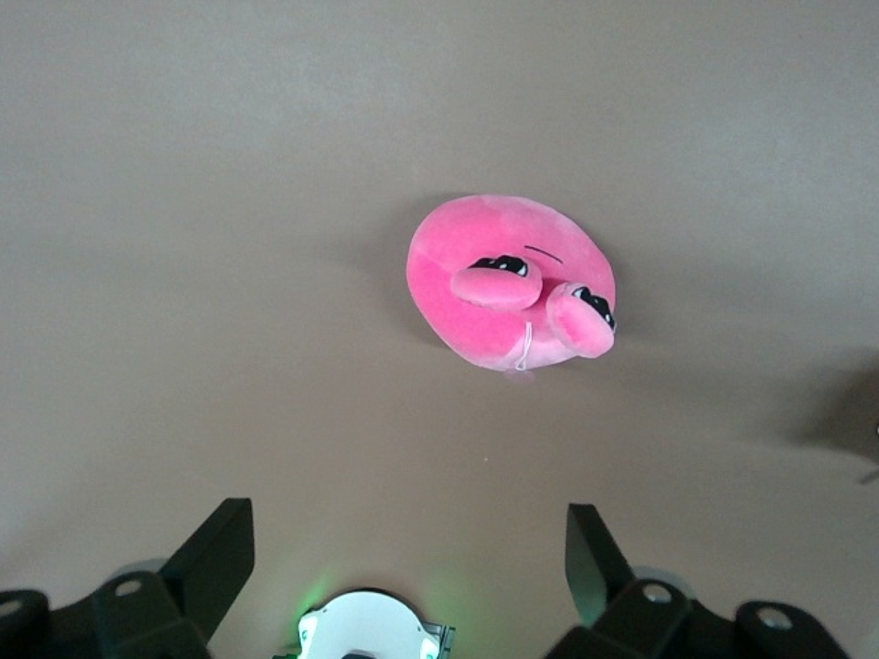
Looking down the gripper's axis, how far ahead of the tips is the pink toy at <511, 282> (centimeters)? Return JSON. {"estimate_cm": 20.8}
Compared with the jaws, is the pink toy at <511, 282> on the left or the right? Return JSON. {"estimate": "right"}
